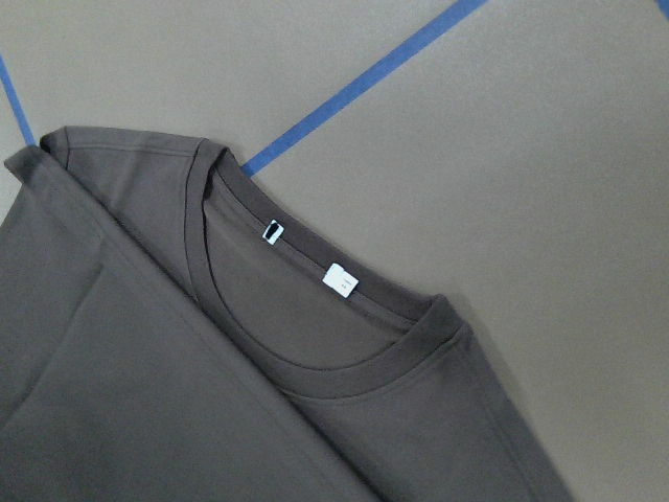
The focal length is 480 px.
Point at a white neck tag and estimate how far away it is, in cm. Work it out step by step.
Location: (338, 277)
Opposite edges: (328, 271), (352, 289)
Size in the image = sqrt((352 - 328)^2 + (289 - 271)^2) = 30 px
Real size: about 1.8 cm
Depth = focal length * real size / size in the image = 480 * 1.8 / 30 = 28.8 cm
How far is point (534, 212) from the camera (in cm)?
24.5
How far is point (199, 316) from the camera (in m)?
0.324
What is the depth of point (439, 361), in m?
0.263
